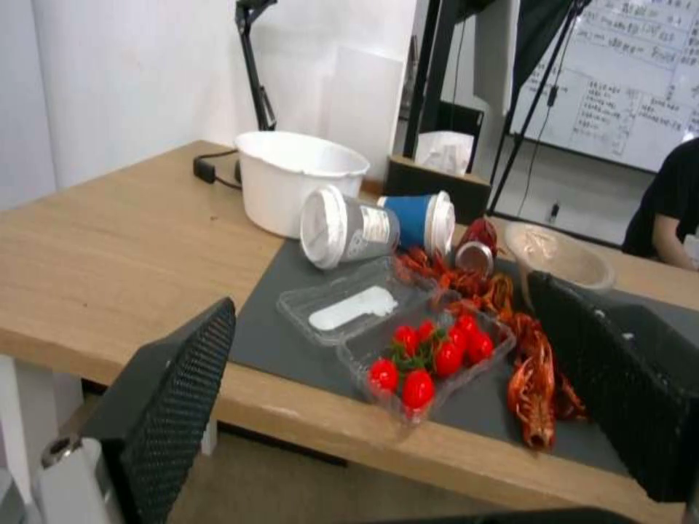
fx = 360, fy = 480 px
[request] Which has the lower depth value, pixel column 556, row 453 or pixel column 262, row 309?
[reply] Pixel column 556, row 453.
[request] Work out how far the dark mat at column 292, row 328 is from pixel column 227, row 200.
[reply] Roughly 32 centimetres.
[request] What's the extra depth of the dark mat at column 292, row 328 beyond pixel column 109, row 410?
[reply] Roughly 30 centimetres.
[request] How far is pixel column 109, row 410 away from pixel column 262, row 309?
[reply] Roughly 32 centimetres.
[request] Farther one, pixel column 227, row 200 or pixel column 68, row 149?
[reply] Pixel column 68, row 149.
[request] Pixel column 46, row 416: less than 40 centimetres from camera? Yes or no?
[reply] No.
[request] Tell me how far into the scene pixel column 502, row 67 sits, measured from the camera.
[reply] Roughly 124 centimetres.
